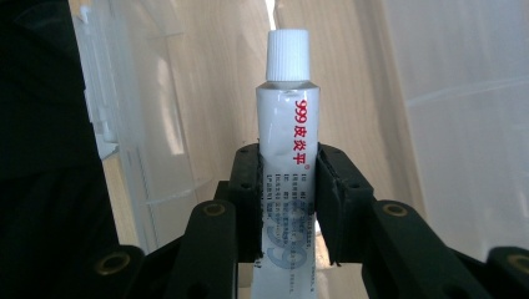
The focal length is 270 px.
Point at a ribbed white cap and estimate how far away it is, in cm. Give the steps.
Position in the image: (288, 55)
Edge pixels: (288, 29), (288, 81)
Span in pixels = 81 - 29 = 52 px
True span: about 1.7 cm
Depth = focal length * true span / span in pixels = 270 * 1.7 / 52 = 8.8 cm
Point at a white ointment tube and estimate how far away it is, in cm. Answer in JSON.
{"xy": [287, 143], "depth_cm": 8.8}
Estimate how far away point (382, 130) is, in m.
0.228
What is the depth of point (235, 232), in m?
0.064
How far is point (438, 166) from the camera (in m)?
0.231
